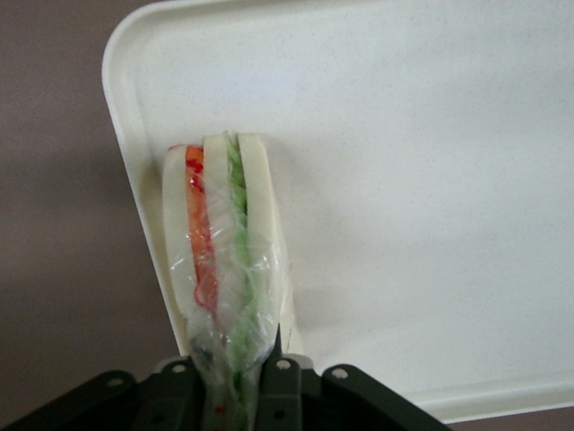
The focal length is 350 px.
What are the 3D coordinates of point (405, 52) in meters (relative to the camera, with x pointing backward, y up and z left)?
(-0.174, 0.084, -0.058)

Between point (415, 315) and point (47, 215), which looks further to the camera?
point (415, 315)

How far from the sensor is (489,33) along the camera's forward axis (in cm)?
17.3

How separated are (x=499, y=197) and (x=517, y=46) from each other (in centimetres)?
7.9

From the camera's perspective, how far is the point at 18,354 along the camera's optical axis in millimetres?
220

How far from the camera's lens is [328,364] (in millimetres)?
229

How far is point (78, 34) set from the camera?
16.7 centimetres

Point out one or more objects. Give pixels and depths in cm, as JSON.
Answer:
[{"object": "sandwich", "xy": [220, 260], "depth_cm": 13.1}]

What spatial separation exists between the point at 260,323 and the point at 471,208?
0.482ft

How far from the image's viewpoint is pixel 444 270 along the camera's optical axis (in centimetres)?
21.2

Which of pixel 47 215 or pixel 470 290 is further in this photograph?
pixel 470 290

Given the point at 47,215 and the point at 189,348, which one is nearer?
the point at 189,348

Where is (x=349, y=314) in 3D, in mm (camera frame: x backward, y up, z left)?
(-218, -59, -38)

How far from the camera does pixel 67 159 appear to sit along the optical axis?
7.28 inches

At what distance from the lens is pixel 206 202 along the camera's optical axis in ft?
0.481

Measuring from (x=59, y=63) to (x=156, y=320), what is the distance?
150 mm

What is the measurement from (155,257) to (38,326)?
0.092 meters

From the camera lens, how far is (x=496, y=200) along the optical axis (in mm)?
200
